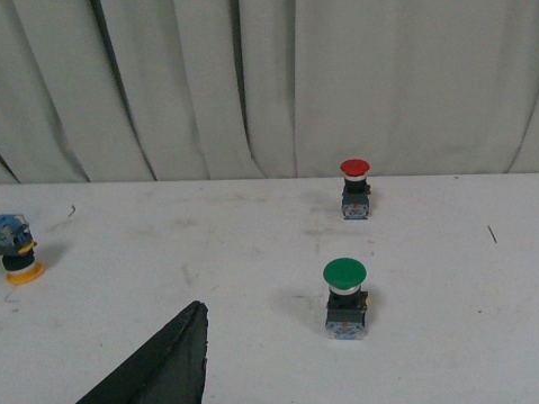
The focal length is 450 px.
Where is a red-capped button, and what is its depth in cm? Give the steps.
Location: (352, 168)
Edges: (341, 167), (369, 167)
Size in pixels = 369 - 341 = 28 px
True size ≈ 3.6 cm
Depth = focal length · true size / size in pixels = 450 · 3.6 / 28 = 57.9 cm
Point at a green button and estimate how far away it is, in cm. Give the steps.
Location: (344, 272)
Edges: (325, 279), (364, 267)
Size in pixels = √((364 - 325)² + (279 - 267)²) = 41 px
True size ≈ 3.6 cm
Depth = focal length · true size / size in pixels = 450 · 3.6 / 41 = 39.5 cm
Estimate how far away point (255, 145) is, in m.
0.67
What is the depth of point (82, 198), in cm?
68.0
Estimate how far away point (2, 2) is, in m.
0.56
